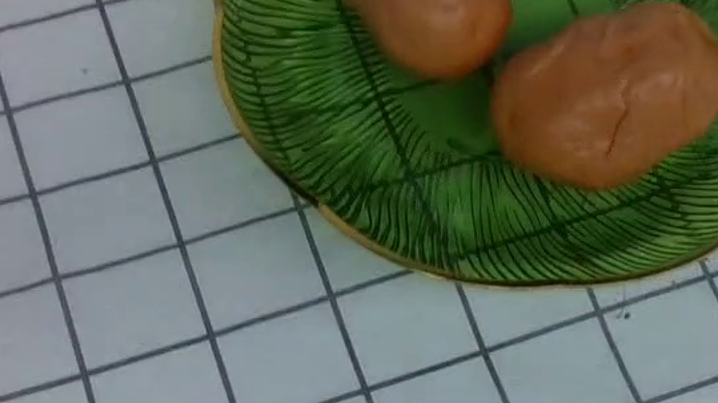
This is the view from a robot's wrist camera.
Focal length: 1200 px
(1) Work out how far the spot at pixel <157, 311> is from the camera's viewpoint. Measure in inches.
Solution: 17.9 inches
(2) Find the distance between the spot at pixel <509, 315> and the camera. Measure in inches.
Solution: 17.9 inches
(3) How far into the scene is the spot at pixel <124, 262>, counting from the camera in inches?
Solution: 18.3 inches
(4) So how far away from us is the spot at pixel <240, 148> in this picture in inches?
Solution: 19.1 inches
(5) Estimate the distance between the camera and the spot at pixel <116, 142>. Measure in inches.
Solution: 19.2 inches
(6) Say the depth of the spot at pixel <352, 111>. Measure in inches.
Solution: 19.2 inches
